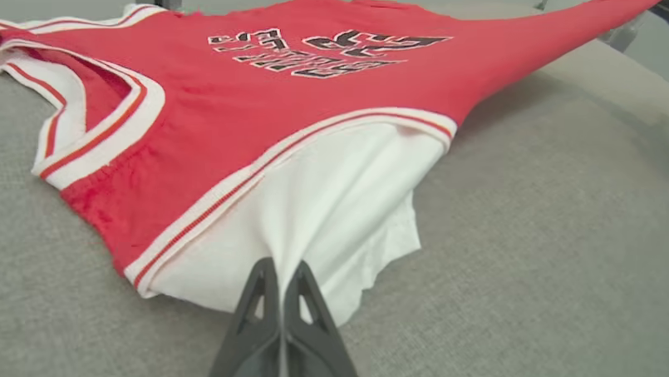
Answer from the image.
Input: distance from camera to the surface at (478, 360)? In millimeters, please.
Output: About 179 millimeters.
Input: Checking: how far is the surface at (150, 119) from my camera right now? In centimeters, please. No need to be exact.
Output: 21 centimeters or so.
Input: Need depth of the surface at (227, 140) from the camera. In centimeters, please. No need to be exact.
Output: Roughly 20 centimeters from the viewpoint.
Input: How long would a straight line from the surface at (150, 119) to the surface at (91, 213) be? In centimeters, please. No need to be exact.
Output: roughly 6 centimeters
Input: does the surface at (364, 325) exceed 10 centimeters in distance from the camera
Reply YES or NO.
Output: YES.
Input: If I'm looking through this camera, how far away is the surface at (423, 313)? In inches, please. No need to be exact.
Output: It's 7 inches away.
